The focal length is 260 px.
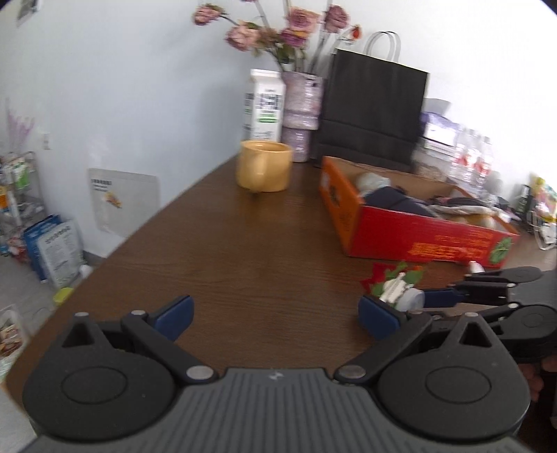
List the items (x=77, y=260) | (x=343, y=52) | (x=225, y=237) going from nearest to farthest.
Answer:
(x=225, y=237) → (x=343, y=52) → (x=77, y=260)

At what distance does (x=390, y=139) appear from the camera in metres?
0.59

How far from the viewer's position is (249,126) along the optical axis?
1.947 ft

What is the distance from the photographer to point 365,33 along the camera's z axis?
0.55 m

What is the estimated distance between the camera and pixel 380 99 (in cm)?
55.6

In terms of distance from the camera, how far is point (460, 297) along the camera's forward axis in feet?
0.60

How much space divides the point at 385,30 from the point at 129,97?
896 mm

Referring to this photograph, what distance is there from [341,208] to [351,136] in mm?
354

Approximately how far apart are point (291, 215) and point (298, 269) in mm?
131

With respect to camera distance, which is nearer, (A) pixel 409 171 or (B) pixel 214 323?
(B) pixel 214 323

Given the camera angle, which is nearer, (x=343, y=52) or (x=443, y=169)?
(x=343, y=52)

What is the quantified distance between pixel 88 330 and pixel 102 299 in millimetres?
167

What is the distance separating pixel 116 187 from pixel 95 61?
574 mm

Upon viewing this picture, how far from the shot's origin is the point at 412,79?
504 millimetres

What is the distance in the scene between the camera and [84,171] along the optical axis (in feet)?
3.12

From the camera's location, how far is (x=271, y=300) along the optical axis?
0.24 metres

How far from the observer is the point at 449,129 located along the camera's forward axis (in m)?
0.52

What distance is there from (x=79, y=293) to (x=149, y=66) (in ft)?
2.80

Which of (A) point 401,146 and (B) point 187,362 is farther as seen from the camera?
(A) point 401,146

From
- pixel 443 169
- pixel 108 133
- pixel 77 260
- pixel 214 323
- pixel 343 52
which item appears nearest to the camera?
pixel 214 323

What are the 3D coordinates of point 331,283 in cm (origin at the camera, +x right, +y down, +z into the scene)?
(5.8, 5.3, 26.8)

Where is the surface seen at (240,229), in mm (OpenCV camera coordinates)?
(-48, -5, 342)

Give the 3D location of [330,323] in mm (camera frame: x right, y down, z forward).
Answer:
(48, 81, 219)
